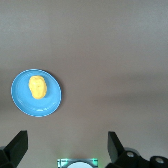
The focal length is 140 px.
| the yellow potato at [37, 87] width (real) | 60 millimeters. |
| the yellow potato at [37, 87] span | 87 millimeters. |
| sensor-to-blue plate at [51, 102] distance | 559 millimeters. |
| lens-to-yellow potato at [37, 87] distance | 493 millimeters. |
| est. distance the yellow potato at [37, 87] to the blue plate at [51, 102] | 96 millimeters. |
